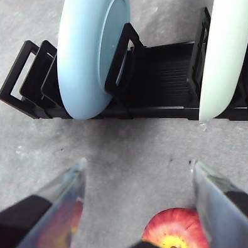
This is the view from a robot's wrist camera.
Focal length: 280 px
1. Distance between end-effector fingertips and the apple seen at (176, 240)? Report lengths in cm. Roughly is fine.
14 cm
